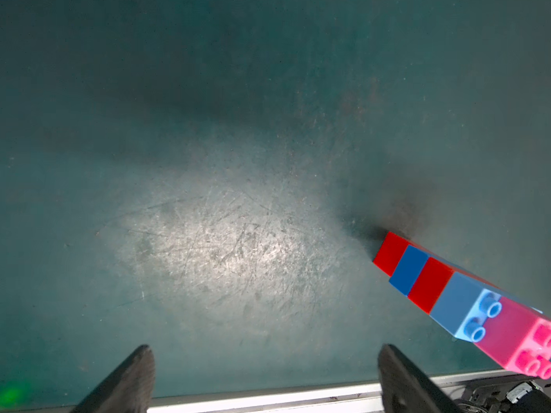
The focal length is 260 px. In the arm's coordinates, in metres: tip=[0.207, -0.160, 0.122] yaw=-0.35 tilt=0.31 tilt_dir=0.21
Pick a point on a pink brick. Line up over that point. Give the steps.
Pink brick: at (523, 338)
Spot straight below the gripper: (227, 243)
Gap right in the image ≈ 0.140 m
Gap up in the image ≈ -0.021 m
Image right, in the arm's axes = (cos(yaw), sin(yaw)) = (cos(-0.35), sin(-0.35)) = (0.939, -0.343)
Image up, in the arm's axes = (-sin(yaw), cos(yaw)) = (0.343, 0.939)
Move = gap right × image right + gap up × image up = 0.140 × (0.939, -0.343) + (-0.021) × (0.343, 0.939) = (0.124, -0.068) m
New position = tip + move = (0.207, -0.160) + (0.124, -0.068) = (0.331, -0.228) m
Length of the move = √(0.124² + (-0.068)²) = 0.141 m
Lined up to begin with (within 0.02 m)? 0.141 ≥ 0.02, so no
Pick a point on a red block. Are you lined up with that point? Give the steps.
Red block: at (392, 248)
Spot straight below the gripper: (227, 243)
Gap right in the image ≈ 0.137 m
Gap up in the image ≈ -0.014 m
Image right, in the arm's axes = (cos(yaw), sin(yaw)) = (cos(-0.35), sin(-0.35)) = (0.939, -0.343)
Image up, in the arm's axes = (-sin(yaw), cos(yaw)) = (0.343, 0.939)
Move = gap right × image right + gap up × image up = 0.137 × (0.939, -0.343) + (-0.014) × (0.343, 0.939) = (0.124, -0.060) m
New position = tip + move = (0.207, -0.160) + (0.124, -0.060) = (0.331, -0.220) m
Length of the move = √(0.124² + (-0.060)²) = 0.138 m
Lined up (within 0.02 m)? 0.138 ≥ 0.02, so no
